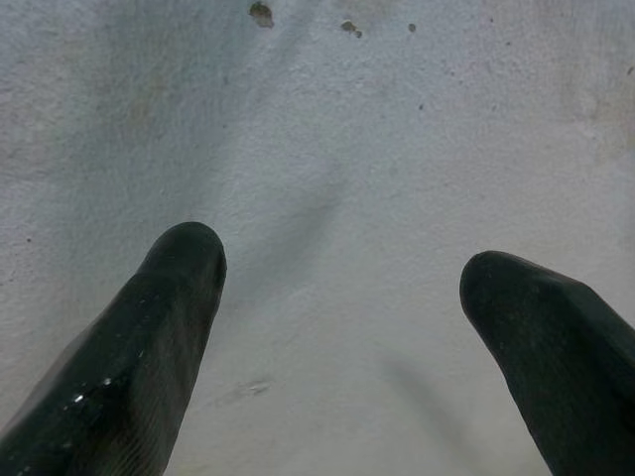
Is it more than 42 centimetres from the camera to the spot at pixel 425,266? nope
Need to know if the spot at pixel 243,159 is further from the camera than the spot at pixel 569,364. yep
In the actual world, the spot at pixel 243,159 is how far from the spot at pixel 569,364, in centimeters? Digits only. 12.6
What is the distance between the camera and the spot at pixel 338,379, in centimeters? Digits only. 26.2
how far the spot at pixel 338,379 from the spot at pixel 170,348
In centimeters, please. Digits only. 21.1
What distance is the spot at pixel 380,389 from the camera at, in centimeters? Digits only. 28.3
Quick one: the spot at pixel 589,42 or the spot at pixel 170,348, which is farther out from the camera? spot at pixel 589,42
